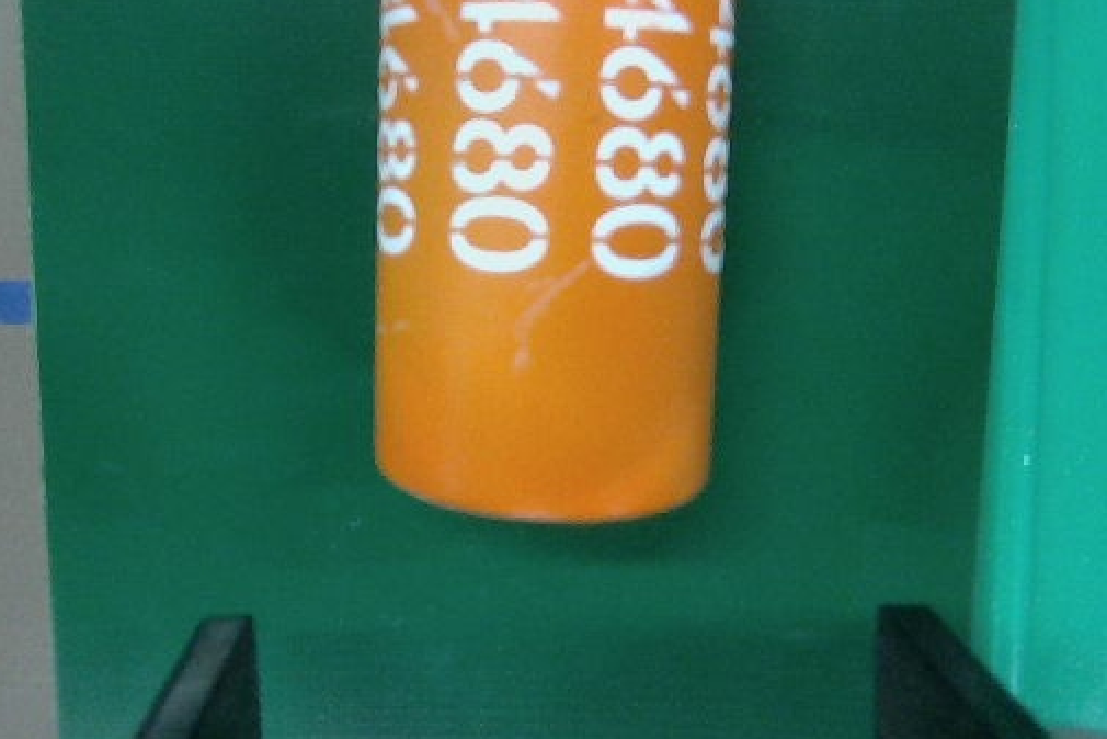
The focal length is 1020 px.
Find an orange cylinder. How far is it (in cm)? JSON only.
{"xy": [555, 86], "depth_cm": 12.2}
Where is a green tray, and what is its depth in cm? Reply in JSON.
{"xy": [1081, 520], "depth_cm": 23.1}
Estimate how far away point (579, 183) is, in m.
0.123
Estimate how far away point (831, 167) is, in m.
0.156
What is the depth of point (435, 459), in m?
0.130
